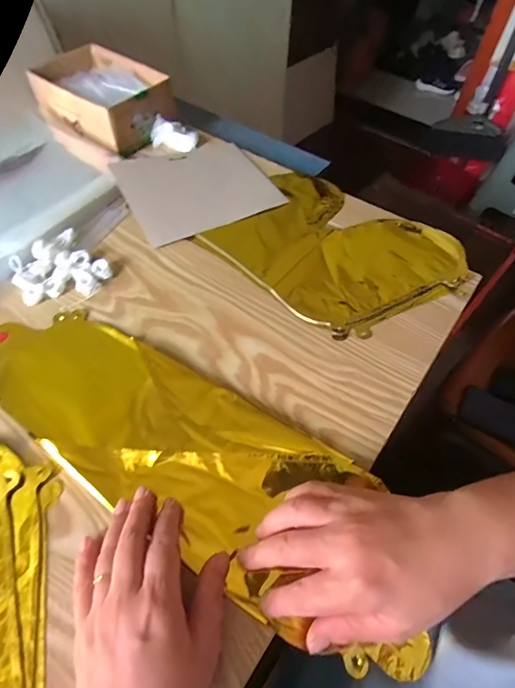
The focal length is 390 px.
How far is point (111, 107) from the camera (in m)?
0.582
